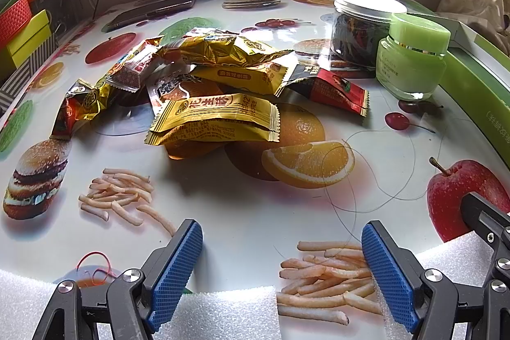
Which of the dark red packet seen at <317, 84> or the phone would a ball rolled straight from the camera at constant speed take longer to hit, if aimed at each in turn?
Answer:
The phone.
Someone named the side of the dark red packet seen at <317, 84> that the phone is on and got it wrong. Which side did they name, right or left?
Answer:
Right.
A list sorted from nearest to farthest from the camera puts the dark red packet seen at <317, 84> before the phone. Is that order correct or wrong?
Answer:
Correct.
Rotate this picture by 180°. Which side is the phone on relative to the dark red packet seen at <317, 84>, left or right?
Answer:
Right.
